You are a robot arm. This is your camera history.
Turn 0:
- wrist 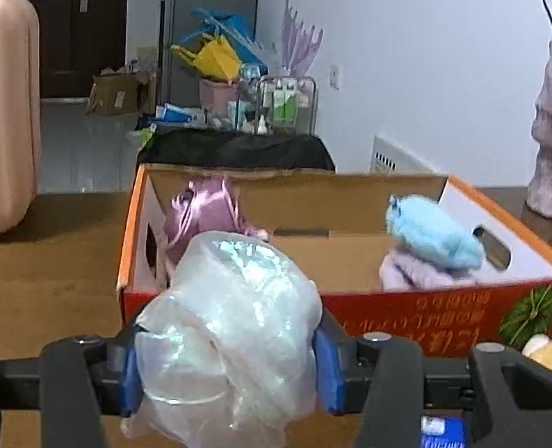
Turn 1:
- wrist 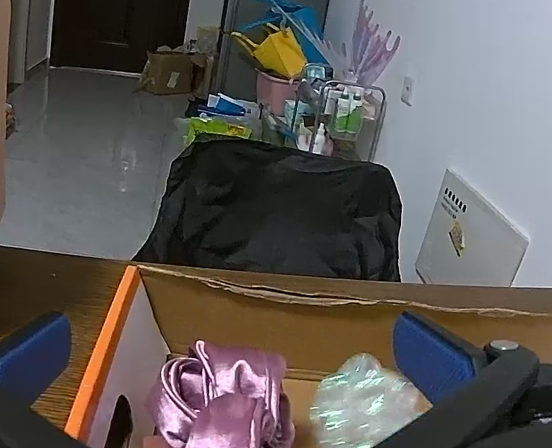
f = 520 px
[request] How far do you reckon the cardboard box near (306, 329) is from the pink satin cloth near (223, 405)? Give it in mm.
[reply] 153
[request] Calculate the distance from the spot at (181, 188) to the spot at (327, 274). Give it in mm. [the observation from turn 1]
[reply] 360
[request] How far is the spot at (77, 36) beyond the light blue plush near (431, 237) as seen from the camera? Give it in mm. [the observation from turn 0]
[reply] 3866
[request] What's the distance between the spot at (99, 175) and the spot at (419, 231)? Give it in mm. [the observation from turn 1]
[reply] 1590
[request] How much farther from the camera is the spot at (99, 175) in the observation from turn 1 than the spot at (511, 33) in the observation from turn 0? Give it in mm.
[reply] 1416
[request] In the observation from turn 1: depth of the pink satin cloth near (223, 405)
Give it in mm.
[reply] 173
